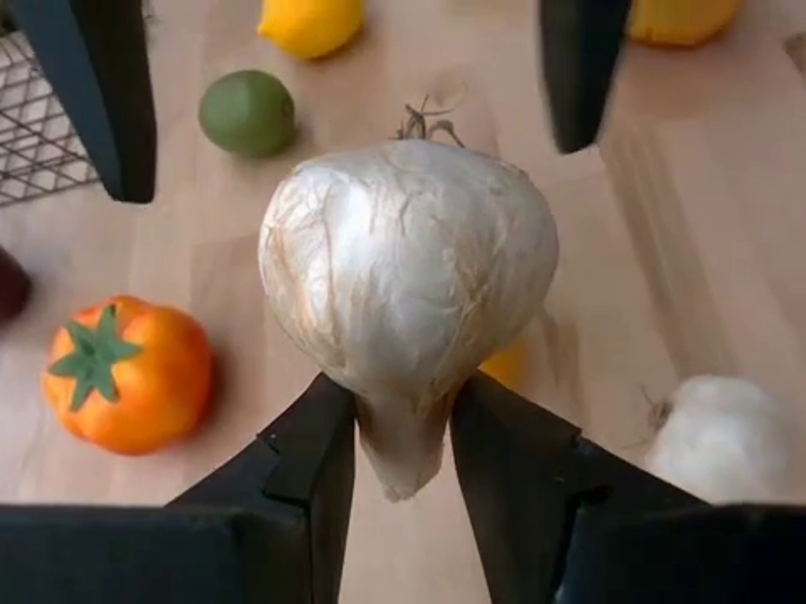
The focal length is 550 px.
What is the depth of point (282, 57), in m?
0.37
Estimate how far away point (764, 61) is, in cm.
26.0
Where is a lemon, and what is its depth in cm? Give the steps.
Pixel: (306, 41)
Opposite edges: (257, 29), (358, 29)
Apparent size = 358 - 257 = 101 px
Actual size ≈ 6.3 cm
Depth = focal length * actual size / apparent size = 550 * 6.3 / 101 = 34.3 cm
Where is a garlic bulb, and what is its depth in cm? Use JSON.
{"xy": [410, 235], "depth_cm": 7.2}
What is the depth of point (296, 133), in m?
0.34
